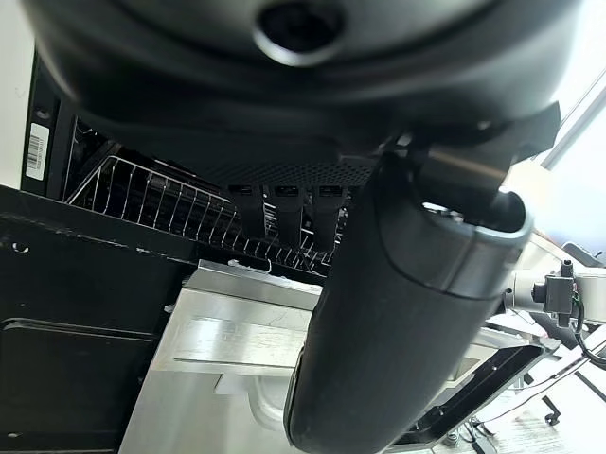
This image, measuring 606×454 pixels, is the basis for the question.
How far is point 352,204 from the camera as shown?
0.079 m

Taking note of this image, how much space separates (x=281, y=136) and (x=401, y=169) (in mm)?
28

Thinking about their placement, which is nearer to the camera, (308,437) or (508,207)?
(508,207)

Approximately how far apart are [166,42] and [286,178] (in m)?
0.051

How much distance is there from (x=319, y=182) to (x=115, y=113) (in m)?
0.056

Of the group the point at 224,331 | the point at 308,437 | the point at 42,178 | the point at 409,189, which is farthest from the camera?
the point at 42,178

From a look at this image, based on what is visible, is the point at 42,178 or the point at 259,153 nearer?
the point at 259,153

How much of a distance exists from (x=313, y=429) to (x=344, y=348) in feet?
0.122

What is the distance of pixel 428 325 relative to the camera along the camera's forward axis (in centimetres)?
7.2

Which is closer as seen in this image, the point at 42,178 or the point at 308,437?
the point at 308,437

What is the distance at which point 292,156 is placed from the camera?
6.9 centimetres

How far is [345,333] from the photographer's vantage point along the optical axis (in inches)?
3.24

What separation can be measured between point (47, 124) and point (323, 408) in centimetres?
41.0

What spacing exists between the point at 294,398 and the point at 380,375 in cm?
4.0

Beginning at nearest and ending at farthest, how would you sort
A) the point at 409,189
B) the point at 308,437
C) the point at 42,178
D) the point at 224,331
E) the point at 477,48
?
the point at 477,48 → the point at 409,189 → the point at 308,437 → the point at 224,331 → the point at 42,178

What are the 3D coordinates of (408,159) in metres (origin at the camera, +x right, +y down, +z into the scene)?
(0.021, -0.018, 0.065)

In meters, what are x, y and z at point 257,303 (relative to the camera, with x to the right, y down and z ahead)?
(-0.043, 0.047, 0.210)

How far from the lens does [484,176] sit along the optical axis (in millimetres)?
62

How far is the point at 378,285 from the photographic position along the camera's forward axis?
0.074 meters

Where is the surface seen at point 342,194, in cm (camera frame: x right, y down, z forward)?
(1.1, -1.8, 11.7)

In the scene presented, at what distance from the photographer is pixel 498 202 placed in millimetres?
66

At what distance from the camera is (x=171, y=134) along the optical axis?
61mm

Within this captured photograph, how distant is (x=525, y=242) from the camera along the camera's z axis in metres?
0.064
